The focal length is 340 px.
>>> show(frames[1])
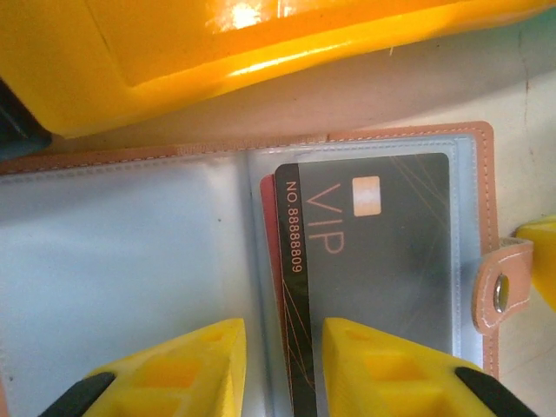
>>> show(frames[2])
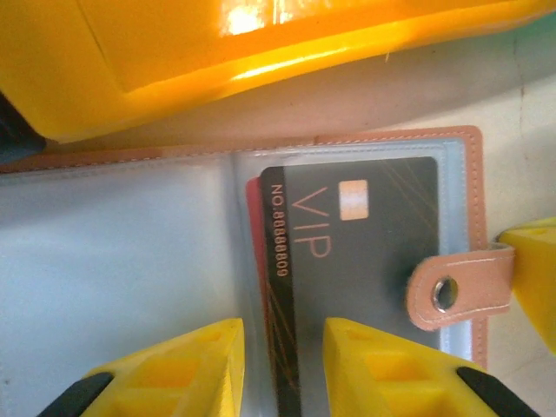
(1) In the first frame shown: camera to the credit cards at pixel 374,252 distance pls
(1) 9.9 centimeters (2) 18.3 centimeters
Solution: (1)
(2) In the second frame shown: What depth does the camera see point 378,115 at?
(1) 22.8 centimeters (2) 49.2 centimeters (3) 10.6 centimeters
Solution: (3)
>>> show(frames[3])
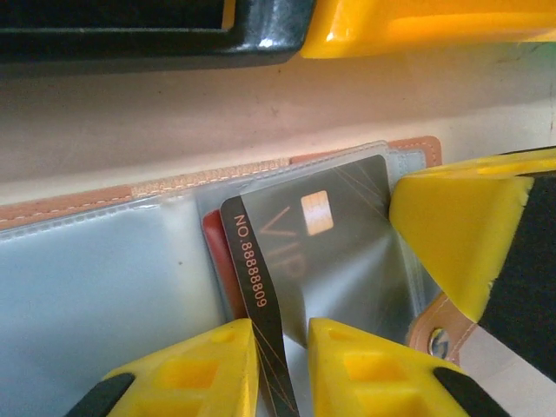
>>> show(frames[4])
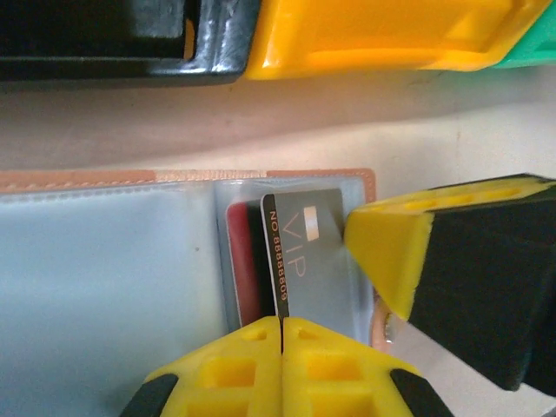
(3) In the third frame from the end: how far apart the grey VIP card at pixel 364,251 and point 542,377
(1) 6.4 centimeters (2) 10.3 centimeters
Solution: (2)
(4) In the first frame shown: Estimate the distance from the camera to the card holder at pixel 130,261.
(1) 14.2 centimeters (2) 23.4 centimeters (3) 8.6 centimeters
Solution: (3)
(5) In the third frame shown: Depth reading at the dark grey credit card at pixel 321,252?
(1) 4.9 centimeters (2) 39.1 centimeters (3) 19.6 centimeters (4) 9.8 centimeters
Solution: (4)
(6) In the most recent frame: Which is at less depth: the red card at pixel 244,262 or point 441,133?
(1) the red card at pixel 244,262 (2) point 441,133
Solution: (1)
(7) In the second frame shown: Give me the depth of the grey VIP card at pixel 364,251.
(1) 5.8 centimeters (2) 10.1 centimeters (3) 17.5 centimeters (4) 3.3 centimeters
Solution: (2)
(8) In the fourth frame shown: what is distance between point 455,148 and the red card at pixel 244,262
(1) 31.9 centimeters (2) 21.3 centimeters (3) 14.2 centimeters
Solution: (3)
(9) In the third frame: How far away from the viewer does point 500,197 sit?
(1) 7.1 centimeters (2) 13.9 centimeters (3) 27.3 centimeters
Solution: (1)
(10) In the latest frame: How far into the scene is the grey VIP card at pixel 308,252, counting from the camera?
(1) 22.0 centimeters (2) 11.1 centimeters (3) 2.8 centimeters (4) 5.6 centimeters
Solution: (2)
